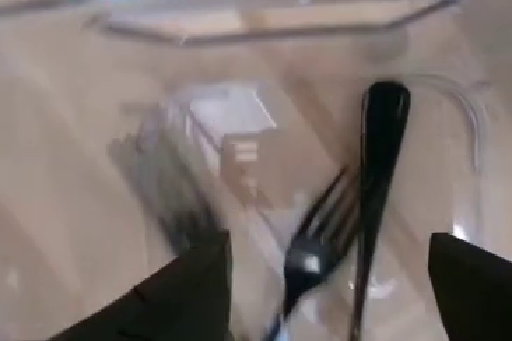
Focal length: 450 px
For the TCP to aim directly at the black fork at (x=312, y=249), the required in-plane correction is 0.005 meters left and 0.043 meters down.
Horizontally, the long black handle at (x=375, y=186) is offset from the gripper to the right.
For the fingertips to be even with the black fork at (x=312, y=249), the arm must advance 0.073 meters.
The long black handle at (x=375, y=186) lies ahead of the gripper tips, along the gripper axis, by 0.075 meters.
